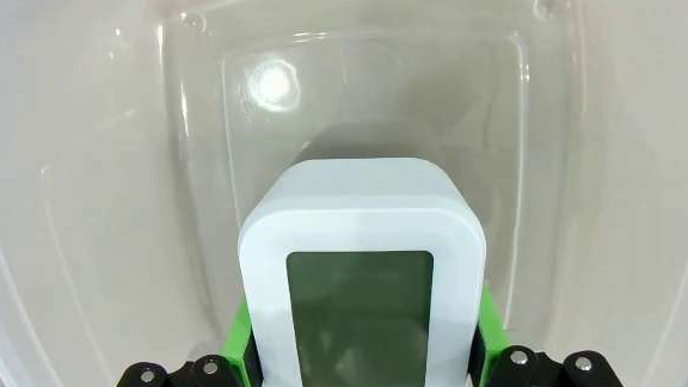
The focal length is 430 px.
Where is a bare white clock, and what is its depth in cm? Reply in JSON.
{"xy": [360, 301], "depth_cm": 10.8}
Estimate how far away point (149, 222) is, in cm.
17.8
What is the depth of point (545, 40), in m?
0.144
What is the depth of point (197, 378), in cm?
9.3
